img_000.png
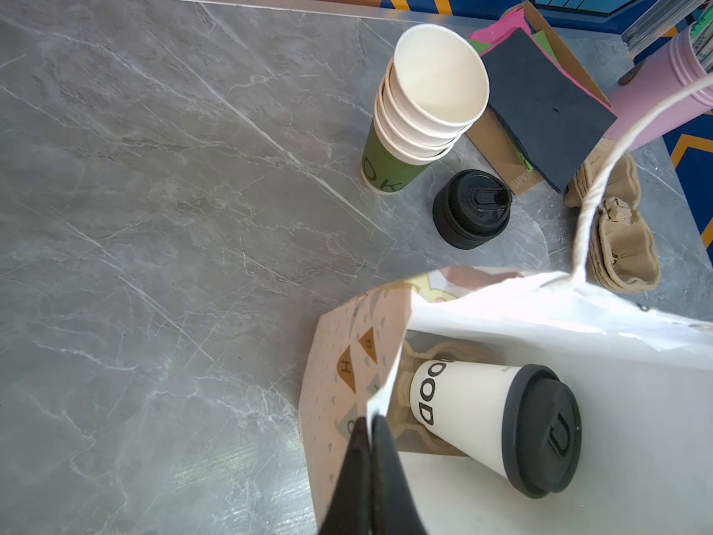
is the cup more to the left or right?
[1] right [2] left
1
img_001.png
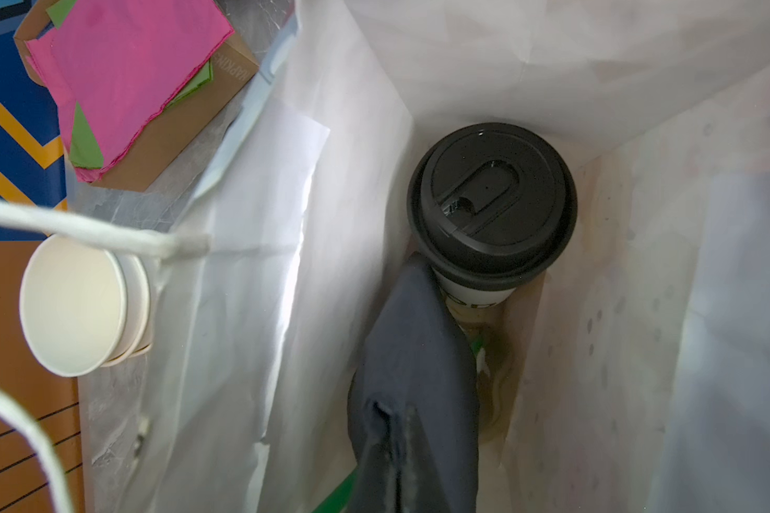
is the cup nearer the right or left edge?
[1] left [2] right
1
